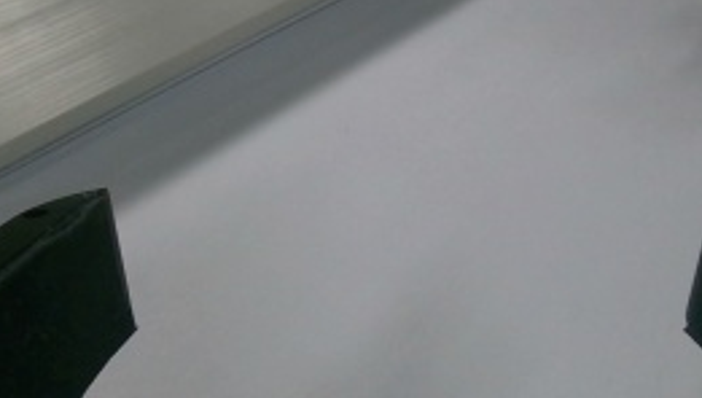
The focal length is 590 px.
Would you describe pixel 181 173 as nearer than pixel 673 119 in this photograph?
Yes

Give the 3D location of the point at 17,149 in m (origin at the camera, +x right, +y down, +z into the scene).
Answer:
(-0.124, -0.018, 0.222)

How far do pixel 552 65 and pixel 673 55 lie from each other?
6.8 cm

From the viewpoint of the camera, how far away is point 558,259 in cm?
21.0

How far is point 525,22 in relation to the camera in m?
0.309

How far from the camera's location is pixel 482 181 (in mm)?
234

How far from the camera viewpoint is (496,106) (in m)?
0.264

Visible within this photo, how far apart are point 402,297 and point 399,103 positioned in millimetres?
101

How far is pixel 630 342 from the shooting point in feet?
0.618

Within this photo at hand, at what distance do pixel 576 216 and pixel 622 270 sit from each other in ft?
0.089

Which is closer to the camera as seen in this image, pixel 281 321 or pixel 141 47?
pixel 281 321

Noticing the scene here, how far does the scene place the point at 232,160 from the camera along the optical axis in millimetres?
237

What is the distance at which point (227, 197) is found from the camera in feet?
0.734

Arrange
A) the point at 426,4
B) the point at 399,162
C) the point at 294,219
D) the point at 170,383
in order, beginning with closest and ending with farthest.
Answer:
the point at 170,383 → the point at 294,219 → the point at 399,162 → the point at 426,4

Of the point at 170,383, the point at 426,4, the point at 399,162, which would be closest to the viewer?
the point at 170,383

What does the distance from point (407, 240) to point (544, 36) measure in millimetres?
155

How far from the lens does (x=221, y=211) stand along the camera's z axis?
0.719 feet

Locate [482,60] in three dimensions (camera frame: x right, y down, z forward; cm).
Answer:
(6.5, -6.7, 28.7)

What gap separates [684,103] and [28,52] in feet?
0.964

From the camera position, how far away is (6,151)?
219 mm

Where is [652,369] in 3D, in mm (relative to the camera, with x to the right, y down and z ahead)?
(97, 55, 182)

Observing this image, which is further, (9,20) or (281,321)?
(9,20)

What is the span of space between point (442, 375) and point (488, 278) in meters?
0.041
